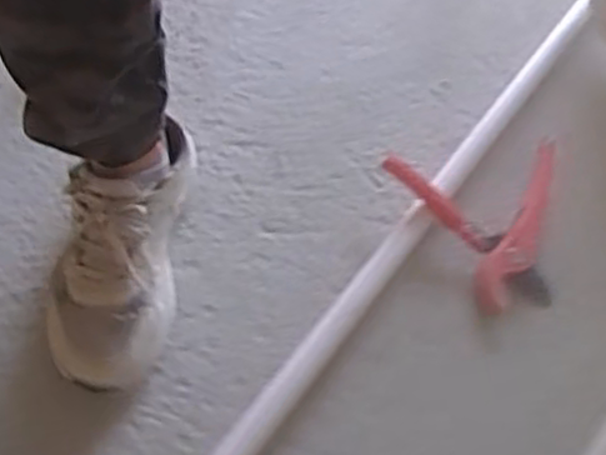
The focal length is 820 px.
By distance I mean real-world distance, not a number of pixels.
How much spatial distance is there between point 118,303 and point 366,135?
1.204 feet

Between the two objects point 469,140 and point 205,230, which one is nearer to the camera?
point 205,230

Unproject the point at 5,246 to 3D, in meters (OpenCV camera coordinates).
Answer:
(-0.296, 0.020, 0.783)

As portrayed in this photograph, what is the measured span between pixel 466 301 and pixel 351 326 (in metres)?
0.115

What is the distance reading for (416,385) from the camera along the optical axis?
2.541ft

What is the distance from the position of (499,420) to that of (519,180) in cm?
27.3

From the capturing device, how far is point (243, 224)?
84.8 centimetres

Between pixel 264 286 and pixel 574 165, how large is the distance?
36.2cm

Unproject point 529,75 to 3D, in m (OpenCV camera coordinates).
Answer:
(0.253, -0.175, 1.005)

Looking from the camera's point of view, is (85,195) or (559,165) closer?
(85,195)

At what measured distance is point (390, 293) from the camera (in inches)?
31.74

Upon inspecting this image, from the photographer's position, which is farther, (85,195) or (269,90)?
(269,90)

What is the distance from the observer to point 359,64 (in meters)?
0.997

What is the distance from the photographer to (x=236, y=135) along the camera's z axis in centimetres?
91.3

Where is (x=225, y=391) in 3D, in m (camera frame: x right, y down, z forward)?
(-0.071, 0.147, 0.736)

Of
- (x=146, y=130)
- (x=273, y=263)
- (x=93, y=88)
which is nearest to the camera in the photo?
(x=93, y=88)

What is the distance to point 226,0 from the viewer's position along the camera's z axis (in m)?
1.043

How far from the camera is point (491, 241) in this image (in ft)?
2.797

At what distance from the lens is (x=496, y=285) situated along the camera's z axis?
2.706ft

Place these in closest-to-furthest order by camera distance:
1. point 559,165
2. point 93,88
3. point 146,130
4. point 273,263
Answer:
point 93,88, point 146,130, point 273,263, point 559,165

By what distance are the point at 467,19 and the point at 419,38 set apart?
79 millimetres

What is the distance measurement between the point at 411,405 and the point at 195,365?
196mm

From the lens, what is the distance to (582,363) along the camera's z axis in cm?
80.7
